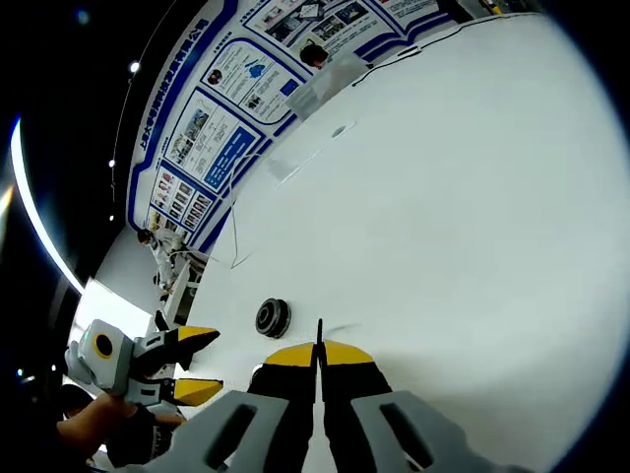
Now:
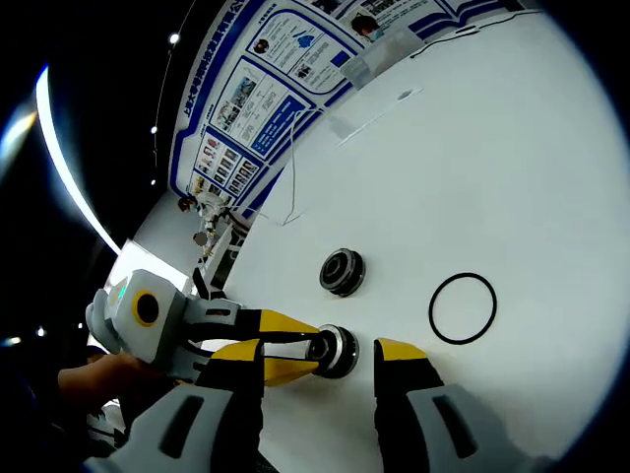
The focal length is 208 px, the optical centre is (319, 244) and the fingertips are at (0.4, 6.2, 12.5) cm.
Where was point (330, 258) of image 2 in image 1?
[261, 307]
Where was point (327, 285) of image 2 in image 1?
[261, 330]
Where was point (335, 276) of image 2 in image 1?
[265, 323]
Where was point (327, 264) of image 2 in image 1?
[259, 312]
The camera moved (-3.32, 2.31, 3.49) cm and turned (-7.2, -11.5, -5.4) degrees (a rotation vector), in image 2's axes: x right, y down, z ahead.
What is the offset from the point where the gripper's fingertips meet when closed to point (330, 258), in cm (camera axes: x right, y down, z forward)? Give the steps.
In image 1: (261, 307)
Lens distortion: too large to triangulate
Depth by eye ≈ 19.8 cm
Right of the camera = (x - centre x) × depth / focal length = (330 - 319) × 19.8 / 208 = 1.0 cm
Down from the camera = (y - centre y) × depth / focal length = (258 - 244) × 19.8 / 208 = 1.3 cm
Offset = (right, down, depth) - fingertips = (1.0, 1.3, 19.8) - (0.4, 6.2, 12.5) = (0.6, -4.9, 7.3) cm
Between the fingers? no
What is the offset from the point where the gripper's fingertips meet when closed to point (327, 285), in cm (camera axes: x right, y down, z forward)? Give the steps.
In image 1: (261, 330)
Lens distortion: too large to triangulate
Depth by eye ≈ 18.1 cm
Right of the camera = (x - centre x) × depth / focal length = (327 - 319) × 18.1 / 208 = 0.7 cm
Down from the camera = (y - centre y) × depth / focal length = (285 - 244) × 18.1 / 208 = 3.6 cm
Offset = (right, down, depth) - fingertips = (0.7, 3.6, 18.1) - (0.4, 6.2, 12.5) = (0.3, -2.6, 5.6) cm
Between the fingers? no
